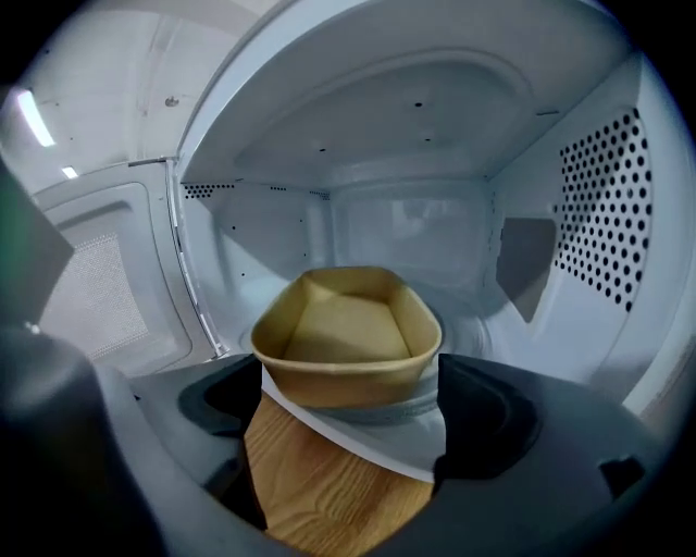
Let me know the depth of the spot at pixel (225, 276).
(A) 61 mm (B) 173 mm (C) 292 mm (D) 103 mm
B
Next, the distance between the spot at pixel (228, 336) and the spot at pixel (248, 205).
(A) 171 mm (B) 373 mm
A
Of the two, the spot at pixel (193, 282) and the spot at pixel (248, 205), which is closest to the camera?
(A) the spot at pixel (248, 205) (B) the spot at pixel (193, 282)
B
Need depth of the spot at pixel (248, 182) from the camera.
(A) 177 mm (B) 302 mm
A
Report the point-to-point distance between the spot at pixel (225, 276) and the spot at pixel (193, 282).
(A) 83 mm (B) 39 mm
B
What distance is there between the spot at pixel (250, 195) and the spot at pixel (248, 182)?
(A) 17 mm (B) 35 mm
A
